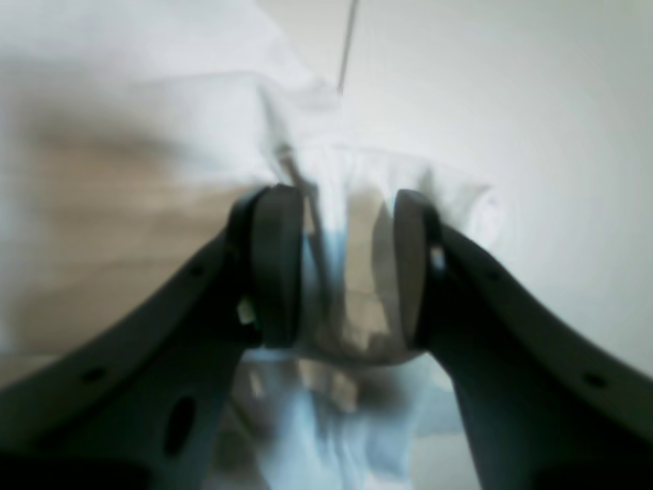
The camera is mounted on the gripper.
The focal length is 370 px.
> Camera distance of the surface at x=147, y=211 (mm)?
119 millimeters
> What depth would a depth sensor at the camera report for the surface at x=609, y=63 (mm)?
139 millimeters
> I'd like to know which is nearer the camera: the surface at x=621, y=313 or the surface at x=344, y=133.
The surface at x=344, y=133
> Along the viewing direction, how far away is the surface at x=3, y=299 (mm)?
126 millimeters
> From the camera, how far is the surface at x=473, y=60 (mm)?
135 millimeters
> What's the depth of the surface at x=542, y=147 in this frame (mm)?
141 millimeters
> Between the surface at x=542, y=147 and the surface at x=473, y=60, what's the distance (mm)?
43 millimeters
